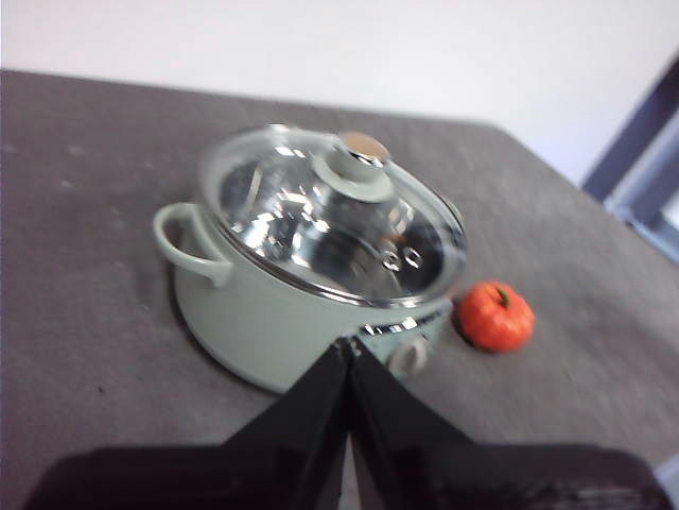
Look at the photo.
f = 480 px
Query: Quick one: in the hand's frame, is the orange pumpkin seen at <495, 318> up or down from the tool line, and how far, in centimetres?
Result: 17.2 centimetres down
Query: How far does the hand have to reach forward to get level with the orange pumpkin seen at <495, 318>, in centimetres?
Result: 34.7 centimetres
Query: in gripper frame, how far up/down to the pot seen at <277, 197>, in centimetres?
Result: 4.3 centimetres down
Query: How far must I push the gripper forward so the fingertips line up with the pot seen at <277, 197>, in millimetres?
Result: 361 millimetres
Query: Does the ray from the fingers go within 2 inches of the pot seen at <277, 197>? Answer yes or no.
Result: no
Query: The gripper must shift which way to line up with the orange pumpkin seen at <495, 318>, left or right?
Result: right
